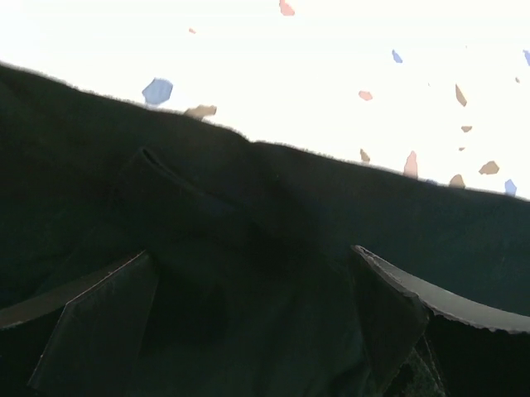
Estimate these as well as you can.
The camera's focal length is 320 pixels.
The forward distance from the fingertips along the tool axis to the black cloth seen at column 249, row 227 is 2.2 centimeters.
